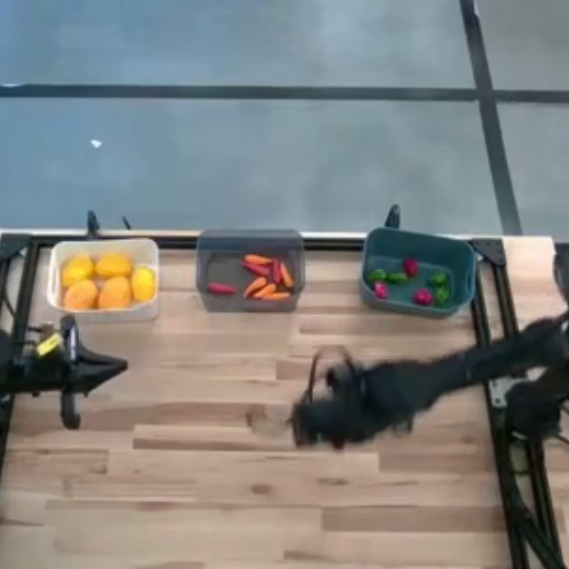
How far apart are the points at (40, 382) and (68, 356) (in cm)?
5.7
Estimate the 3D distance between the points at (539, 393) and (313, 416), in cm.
35.2
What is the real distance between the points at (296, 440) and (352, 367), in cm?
13.6
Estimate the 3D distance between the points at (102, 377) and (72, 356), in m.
0.058
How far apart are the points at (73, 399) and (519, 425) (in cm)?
67.0
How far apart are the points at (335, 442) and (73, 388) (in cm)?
39.8
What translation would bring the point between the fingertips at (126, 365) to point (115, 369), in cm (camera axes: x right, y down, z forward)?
-1.5, 0.5, -1.2
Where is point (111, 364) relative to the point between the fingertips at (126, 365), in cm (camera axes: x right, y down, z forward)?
-2.2, -0.3, -0.7
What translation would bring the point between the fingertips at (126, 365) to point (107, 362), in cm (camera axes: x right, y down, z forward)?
-2.7, -0.6, -1.1
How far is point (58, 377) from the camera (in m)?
0.866
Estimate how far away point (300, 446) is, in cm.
86.1
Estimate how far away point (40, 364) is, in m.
0.841
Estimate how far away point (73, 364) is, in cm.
91.0
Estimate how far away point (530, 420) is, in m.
0.889
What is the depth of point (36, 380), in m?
0.875
